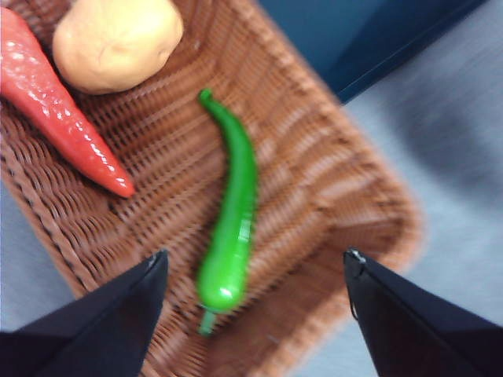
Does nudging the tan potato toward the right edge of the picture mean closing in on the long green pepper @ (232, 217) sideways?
yes

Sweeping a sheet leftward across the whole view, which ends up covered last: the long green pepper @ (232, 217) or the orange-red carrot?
the orange-red carrot

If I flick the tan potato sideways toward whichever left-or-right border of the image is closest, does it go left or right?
left

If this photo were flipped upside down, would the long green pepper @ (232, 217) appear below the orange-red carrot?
no

